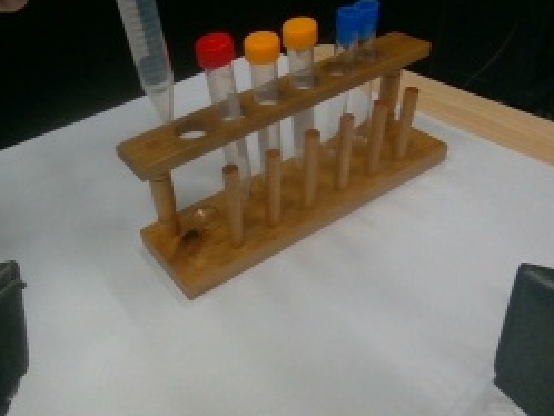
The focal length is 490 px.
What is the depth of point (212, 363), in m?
0.27
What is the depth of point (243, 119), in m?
0.30
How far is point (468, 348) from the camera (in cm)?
26.2
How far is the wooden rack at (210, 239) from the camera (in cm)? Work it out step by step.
True size ≈ 19.2 cm
Edges: (158, 219), (411, 115)
Apparent size = sqrt((411 - 158)^2 + (219 - 115)^2) = 274 px
Depth = focal length * true size / apparent size = 490 * 19.2 / 274 = 34.3 cm
